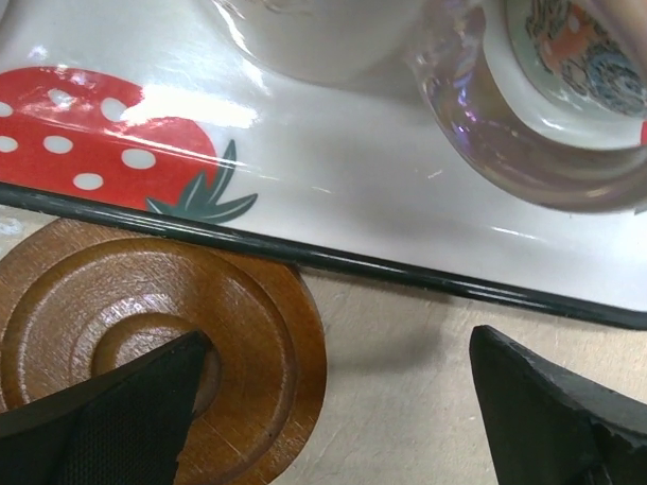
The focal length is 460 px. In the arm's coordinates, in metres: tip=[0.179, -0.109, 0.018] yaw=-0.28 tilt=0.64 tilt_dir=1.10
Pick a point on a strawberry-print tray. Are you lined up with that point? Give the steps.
Strawberry-print tray: pixel (111, 122)
Going straight down, the gripper lands at: (337, 323)
Gap right in the picture ≈ -0.067 m
Gap up in the picture ≈ 0.067 m
Picture right, in the arm's axes = (cos(yaw), sin(yaw)) = (cos(-0.28), sin(-0.28)) = (0.961, -0.276)
Picture up, in the arm's axes = (-sin(yaw), cos(yaw)) = (0.276, 0.961)
Move = gap right · picture right + gap up · picture up = -0.067 · (0.961, -0.276) + 0.067 · (0.276, 0.961) = (-0.046, 0.083) m
Target = tip + move = (0.179, -0.109) + (-0.046, 0.083) = (0.133, -0.026) m
Distance to move = √((-0.046)² + 0.083²) = 0.095 m
Lined up (within 0.02 m)? 0.095 ≥ 0.02, so no
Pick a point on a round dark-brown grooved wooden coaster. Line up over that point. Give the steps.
Round dark-brown grooved wooden coaster: pixel (97, 291)
Going straight down, the gripper lands at: (337, 323)
Gap right in the picture ≈ -0.075 m
Gap up in the picture ≈ 0.016 m
Picture right, in the arm's axes = (cos(yaw), sin(yaw)) = (cos(-0.28), sin(-0.28)) = (0.961, -0.276)
Picture up, in the arm's axes = (-sin(yaw), cos(yaw)) = (0.276, 0.961)
Move = gap right · picture right + gap up · picture up = -0.075 · (0.961, -0.276) + 0.016 · (0.276, 0.961) = (-0.068, 0.036) m
Target = tip + move = (0.179, -0.109) + (-0.068, 0.036) = (0.111, -0.073) m
Distance to move = √((-0.068)² + 0.036²) = 0.077 m
Lined up before moving (within 0.02 m)? 0.077 ≥ 0.02, so no
